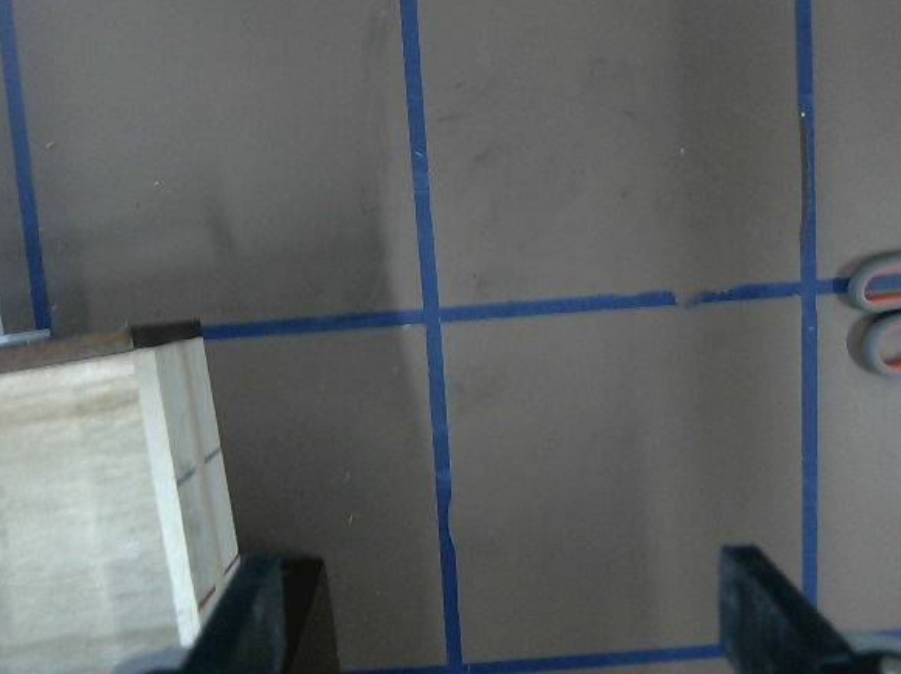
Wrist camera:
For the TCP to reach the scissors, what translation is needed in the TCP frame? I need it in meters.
right 0.265 metres, up 0.039 metres, forward 0.302 metres

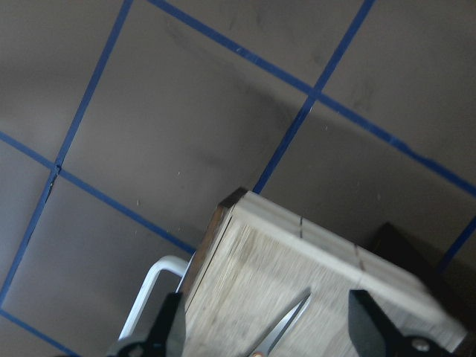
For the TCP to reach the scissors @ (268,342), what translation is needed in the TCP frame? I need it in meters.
right 0.015 metres, down 0.114 metres, forward 0.157 metres

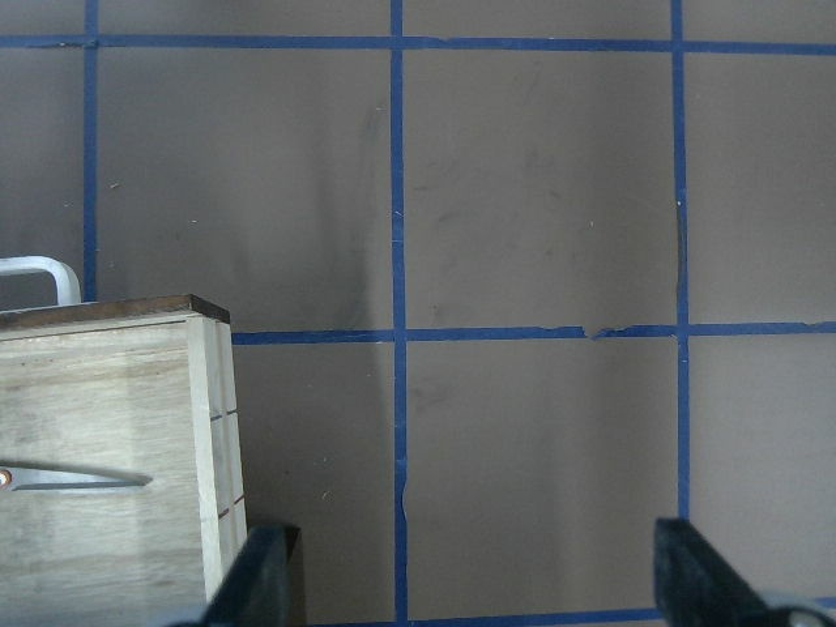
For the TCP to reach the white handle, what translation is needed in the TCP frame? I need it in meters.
left 0.214 metres, up 0.053 metres, forward 0.188 metres

